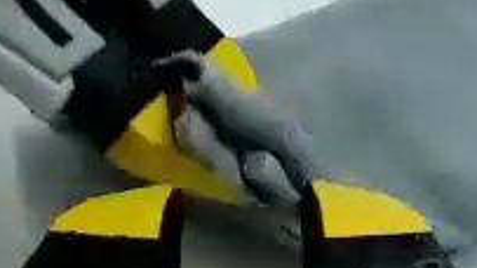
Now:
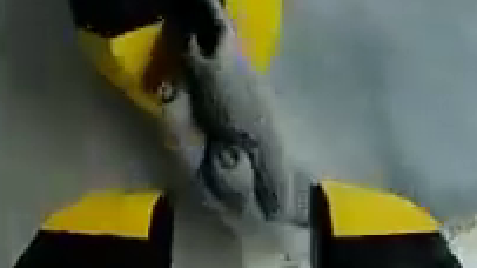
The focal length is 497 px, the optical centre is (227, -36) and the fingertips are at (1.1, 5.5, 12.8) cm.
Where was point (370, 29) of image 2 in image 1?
[361, 78]
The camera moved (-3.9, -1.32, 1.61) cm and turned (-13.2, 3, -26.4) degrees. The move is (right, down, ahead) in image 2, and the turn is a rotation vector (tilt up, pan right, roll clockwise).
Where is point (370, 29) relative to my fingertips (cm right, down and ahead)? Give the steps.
Match in image 1: (361, 78)
Lens distortion: small
Without the rotation = (361, 78) rotated by (13.2, -3, 26.4) degrees = (294, 4)
Parallax in x = 294 - 370 = -76 px
Pixels from centre = 294 - 227 = 67 px
Depth = (focal length · move right - pixels from centre · move ahead) / parallax = (497 · (-3.9) - 67 · 1.61) / (-76) = (-1938.3 - 107.87) / (-76) = -2046.17 / (-76) = 26.9 cm
Right of the camera ≈ 8.0 cm
Down from the camera ≈ 3.6 cm
Offset = (right, down, depth) - fingertips = (8.0, 3.6, 26.9) - (1.1, 5.5, 12.8) = (6.9, -1.9, 14.1) cm
Between the fingers? no
